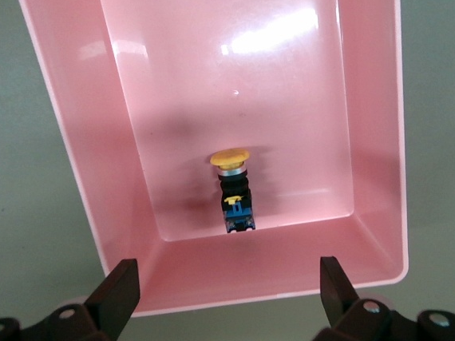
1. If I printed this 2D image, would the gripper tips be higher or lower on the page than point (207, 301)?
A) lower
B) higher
B)
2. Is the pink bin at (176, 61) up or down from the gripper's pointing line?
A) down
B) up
B)
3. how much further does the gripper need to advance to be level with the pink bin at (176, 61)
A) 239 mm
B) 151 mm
B)
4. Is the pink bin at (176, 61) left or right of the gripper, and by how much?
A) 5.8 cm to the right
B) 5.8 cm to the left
B)
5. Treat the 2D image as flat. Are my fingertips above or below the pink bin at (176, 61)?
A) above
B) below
B)
